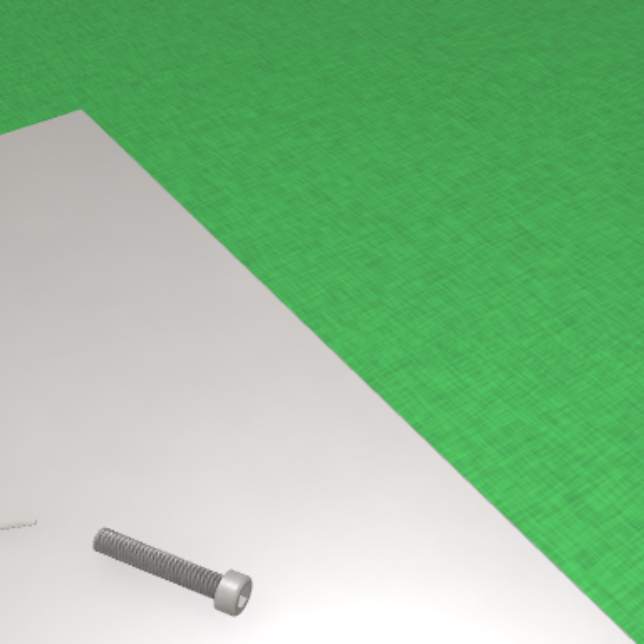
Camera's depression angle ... 41 degrees
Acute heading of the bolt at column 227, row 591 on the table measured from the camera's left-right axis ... 25 degrees
